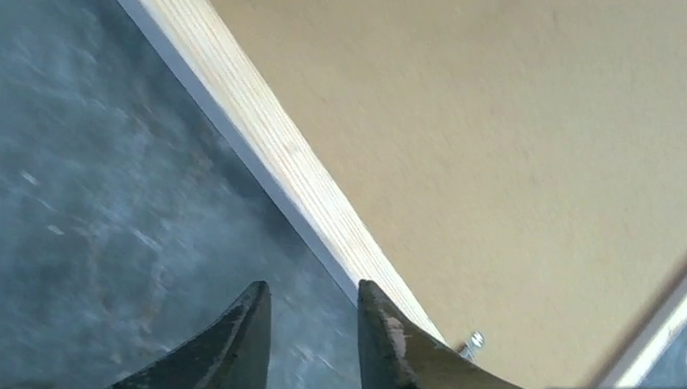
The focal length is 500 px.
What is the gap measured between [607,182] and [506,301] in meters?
0.076

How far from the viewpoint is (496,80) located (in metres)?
0.195

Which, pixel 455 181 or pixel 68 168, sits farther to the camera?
pixel 455 181

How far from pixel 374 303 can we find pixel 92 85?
9.7 centimetres

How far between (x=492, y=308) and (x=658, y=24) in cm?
15.4

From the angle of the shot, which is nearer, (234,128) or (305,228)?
(234,128)

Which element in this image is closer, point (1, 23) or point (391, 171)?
point (1, 23)

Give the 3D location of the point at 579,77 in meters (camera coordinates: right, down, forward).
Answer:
(0.098, -0.049, 0.218)

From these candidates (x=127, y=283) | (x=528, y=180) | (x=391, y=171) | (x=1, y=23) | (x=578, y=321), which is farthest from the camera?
(x=578, y=321)

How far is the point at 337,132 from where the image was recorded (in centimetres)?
16.5

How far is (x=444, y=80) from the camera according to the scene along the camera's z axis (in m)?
0.183

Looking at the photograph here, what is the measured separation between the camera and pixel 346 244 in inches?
6.34

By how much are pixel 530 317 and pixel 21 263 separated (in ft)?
0.656

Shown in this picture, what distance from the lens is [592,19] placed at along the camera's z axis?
0.717 ft

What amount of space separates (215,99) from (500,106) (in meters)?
0.113

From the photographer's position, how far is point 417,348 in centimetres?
9.1

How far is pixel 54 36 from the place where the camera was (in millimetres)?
131

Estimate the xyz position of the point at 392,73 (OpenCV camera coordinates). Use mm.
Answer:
(16, -40, 172)

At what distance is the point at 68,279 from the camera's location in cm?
14.0

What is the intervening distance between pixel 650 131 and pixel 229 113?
0.694ft

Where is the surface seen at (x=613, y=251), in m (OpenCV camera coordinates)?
(0.131, 0.028, 0.248)

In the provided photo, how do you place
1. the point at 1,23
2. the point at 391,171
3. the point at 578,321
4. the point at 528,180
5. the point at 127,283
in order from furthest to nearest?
the point at 578,321, the point at 528,180, the point at 391,171, the point at 127,283, the point at 1,23

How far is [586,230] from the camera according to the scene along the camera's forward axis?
235 millimetres
